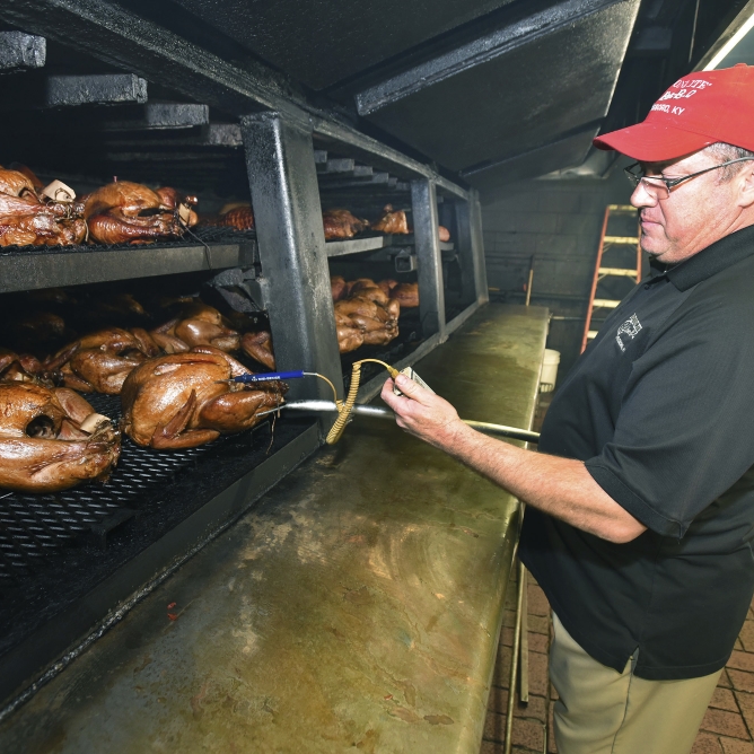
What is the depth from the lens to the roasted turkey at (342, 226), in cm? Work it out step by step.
Edge pixels: (323, 224), (368, 224)
True size across the line of sight ~ 37.5 cm
Apparent size = 368 - 323 = 45 px
Focal length ~ 500 px
Depth = focal length * true size / apparent size = 500 * 37.5 / 45 = 416.7 cm
